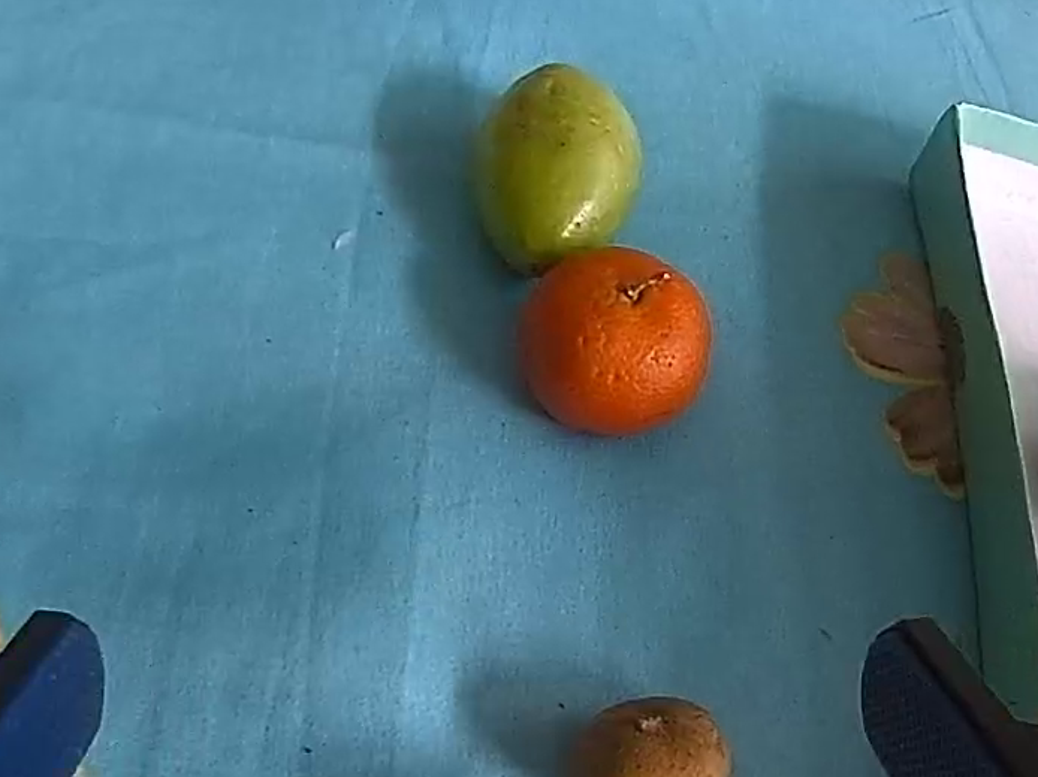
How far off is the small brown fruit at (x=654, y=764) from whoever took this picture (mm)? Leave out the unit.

133

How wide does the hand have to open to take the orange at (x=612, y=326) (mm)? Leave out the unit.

37

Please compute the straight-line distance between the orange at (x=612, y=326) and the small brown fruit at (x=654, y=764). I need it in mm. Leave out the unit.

80

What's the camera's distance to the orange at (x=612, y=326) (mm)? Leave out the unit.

171

